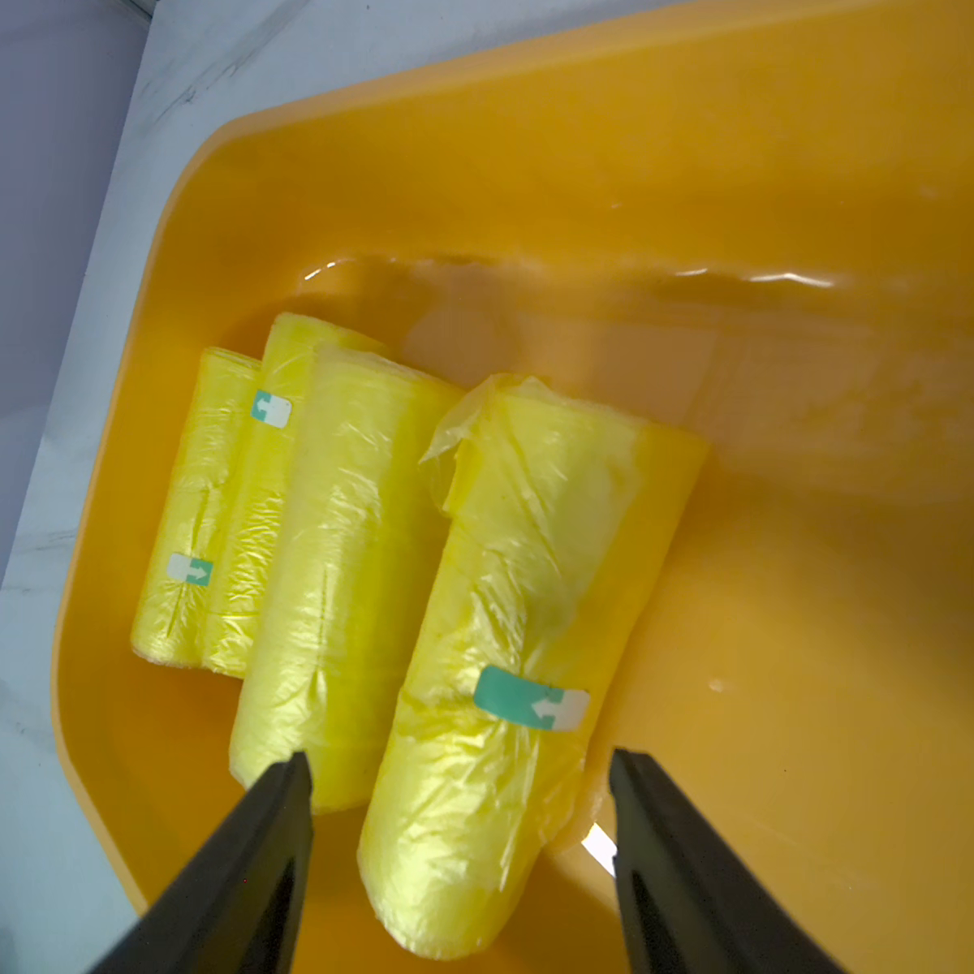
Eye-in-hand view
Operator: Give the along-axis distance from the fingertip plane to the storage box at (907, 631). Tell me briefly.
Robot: Approximately 1.5 inches.
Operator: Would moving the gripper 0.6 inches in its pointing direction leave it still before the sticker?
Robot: yes
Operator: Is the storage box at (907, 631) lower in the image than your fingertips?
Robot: No.
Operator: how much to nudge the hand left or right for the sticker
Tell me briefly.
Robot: For the sticker: 0.6 inches to the right.
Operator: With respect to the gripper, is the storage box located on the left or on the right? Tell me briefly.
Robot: Right.
